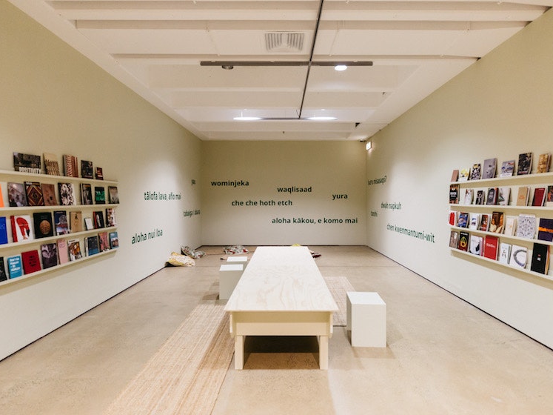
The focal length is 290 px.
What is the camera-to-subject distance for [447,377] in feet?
7.33

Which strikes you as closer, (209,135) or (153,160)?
(153,160)

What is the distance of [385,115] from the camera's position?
5926 millimetres

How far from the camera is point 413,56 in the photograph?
3.53m

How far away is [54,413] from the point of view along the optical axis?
1.92 metres

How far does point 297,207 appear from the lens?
867cm

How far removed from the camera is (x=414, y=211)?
17.4ft

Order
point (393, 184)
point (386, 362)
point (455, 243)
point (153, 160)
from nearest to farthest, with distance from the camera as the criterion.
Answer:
point (386, 362), point (455, 243), point (153, 160), point (393, 184)

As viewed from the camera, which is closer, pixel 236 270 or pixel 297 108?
pixel 236 270

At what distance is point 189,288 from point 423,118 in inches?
189

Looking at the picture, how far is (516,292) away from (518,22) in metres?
2.77

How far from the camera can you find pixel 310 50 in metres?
3.44

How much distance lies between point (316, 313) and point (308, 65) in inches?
120

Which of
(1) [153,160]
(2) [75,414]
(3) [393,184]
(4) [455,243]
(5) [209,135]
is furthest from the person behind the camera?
(5) [209,135]

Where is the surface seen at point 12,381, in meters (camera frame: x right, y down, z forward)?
(-2.04, 1.34, 2.28)

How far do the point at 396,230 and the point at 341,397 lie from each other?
15.8 feet

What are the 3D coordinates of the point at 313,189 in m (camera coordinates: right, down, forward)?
(1.12, -0.54, 8.63)

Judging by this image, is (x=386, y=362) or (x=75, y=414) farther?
(x=386, y=362)

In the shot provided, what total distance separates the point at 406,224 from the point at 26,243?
5.74m

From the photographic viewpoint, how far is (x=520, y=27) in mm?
2888

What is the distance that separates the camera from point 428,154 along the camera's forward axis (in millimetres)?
4786

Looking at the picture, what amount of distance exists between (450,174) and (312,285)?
291cm

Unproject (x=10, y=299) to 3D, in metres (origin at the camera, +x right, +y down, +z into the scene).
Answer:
(-2.39, 0.83, 2.66)
